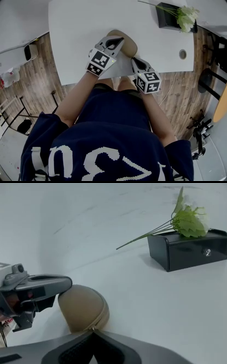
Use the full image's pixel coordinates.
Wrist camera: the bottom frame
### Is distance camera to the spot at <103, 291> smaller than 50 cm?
Yes.

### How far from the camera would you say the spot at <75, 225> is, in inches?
18.0 in.

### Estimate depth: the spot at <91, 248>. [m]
0.524 m.

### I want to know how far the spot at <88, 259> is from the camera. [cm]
55.9 cm.

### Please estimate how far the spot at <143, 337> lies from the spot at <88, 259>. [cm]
54.5 cm.

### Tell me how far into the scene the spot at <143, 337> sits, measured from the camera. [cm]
9.5 cm.

